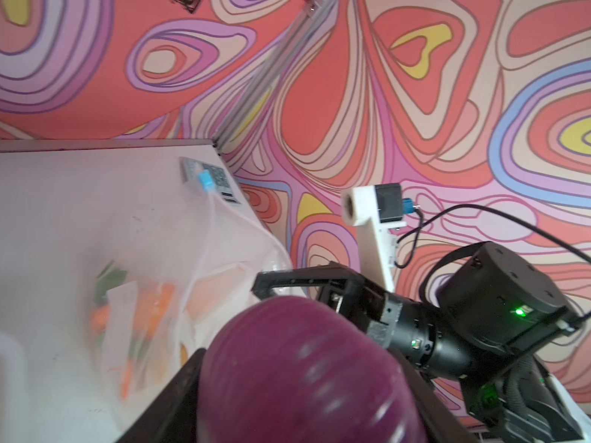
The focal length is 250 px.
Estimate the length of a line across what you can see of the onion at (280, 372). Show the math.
Real span ≈ 5.7 cm
Edges: (200, 372), (403, 372)
Apparent span = 403 − 200 = 203 px
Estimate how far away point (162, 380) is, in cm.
38.9
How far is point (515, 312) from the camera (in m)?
0.18
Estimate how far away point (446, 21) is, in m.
0.48
